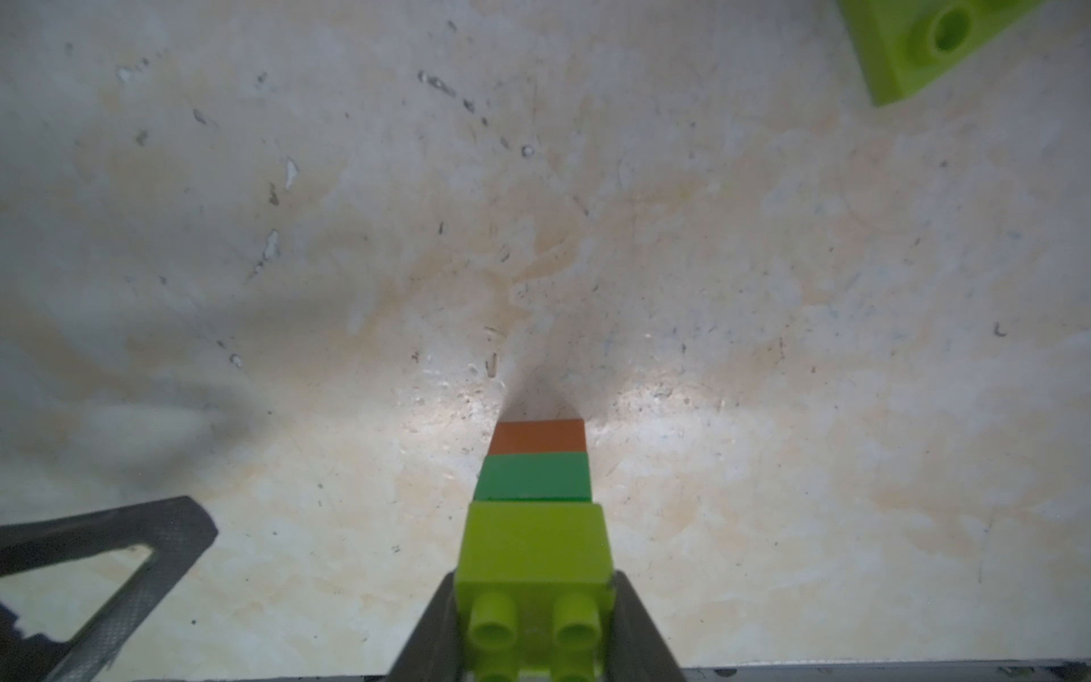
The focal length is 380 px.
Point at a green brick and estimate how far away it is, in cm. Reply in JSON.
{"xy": [536, 593], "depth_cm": 6.9}
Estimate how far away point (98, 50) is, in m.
0.105
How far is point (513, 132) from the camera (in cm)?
10.5
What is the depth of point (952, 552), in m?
0.144
